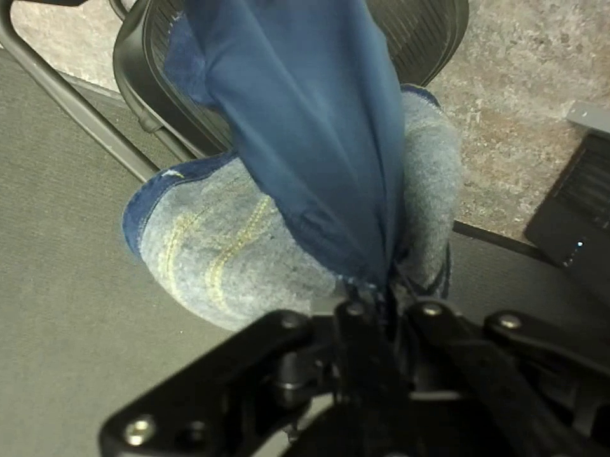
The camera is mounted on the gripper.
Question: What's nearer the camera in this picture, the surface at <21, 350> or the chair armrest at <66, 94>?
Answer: The chair armrest at <66, 94>.

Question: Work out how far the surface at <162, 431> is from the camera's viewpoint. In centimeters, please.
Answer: 8.3 centimeters.

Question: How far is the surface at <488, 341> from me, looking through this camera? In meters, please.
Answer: 0.109 meters.

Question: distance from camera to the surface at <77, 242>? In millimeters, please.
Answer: 1371 millimeters.

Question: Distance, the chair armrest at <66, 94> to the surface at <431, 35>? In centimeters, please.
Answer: 56.9 centimeters.

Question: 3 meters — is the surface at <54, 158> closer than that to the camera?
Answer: Yes.

